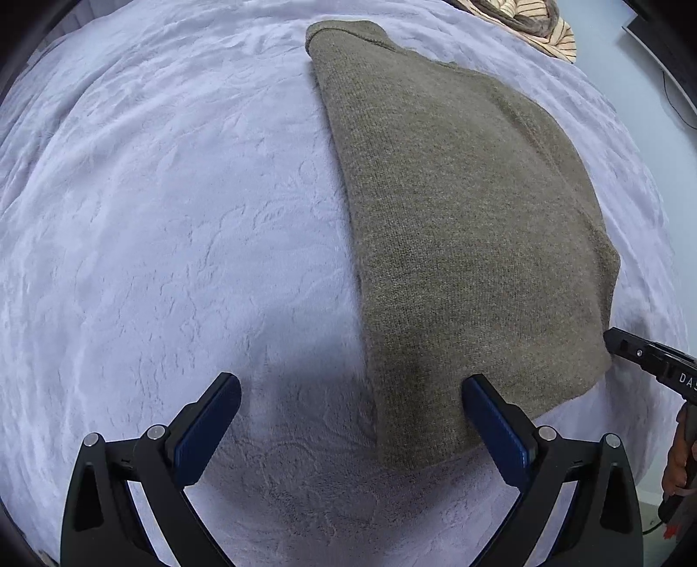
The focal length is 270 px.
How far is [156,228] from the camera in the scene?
0.390 feet

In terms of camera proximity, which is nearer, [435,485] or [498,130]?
[435,485]

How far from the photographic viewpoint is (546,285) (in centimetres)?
12.7

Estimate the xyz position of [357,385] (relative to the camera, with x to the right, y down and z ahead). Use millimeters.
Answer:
(4, 39, 117)

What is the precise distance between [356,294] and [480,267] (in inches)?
2.43

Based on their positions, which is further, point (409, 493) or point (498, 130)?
point (498, 130)

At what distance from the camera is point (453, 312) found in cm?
11.5

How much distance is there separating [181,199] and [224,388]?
0.106m

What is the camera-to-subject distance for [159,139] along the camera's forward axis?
131 mm

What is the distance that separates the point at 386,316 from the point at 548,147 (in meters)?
0.211

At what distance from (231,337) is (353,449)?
76mm

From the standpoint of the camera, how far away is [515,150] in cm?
14.5

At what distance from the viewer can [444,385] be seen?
0.360 feet

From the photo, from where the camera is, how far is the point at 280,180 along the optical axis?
0.431ft

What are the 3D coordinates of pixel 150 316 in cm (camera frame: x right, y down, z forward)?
(-10.1, 0.9, 11.0)

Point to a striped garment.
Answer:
[540, 26]

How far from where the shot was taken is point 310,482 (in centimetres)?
10.7

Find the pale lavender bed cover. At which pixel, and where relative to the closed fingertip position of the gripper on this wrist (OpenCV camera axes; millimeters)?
(174, 217), offset (-97, -79, -9)
